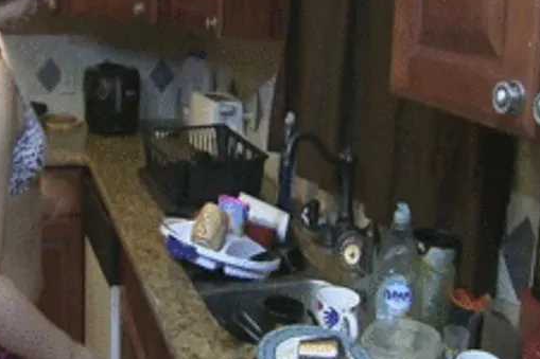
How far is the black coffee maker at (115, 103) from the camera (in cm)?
304.7
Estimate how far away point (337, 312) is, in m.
1.43
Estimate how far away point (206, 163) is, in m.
2.19
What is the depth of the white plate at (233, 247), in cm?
175.9
